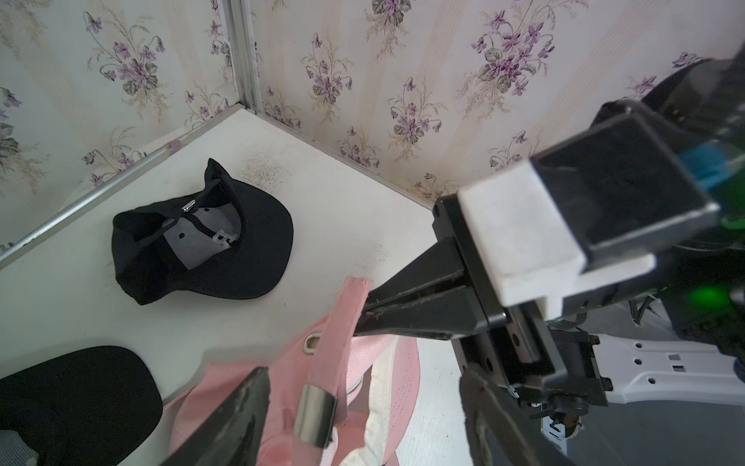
How do I reposition the tool tip sideways and up or down so it's aimed at the metal buckle near (316, 410), in centimetres? No need to be exact. Reply in plain English. -> It needs 2 cm to the left and 3 cm down.
What's the spacing between the jaw tips and the black cap near (208, 241), in centimetres? No need to be exact. Reply in plain English. -> roughly 43 cm
